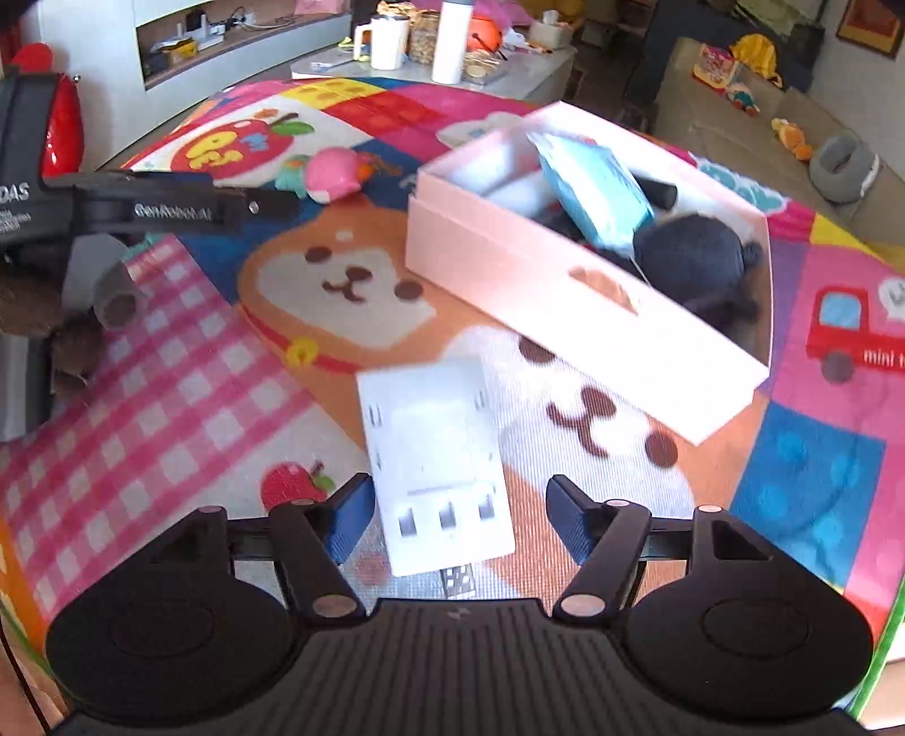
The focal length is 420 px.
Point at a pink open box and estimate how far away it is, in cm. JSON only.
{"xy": [565, 295], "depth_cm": 19.5}
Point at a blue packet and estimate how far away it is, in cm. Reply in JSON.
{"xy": [594, 187], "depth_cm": 21.2}
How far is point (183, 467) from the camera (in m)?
0.16
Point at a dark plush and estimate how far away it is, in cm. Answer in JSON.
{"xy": [696, 255], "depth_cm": 20.7}
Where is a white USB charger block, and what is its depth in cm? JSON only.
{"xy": [438, 473], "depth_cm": 13.3}
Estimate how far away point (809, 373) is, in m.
0.22
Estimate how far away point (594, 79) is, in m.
2.23
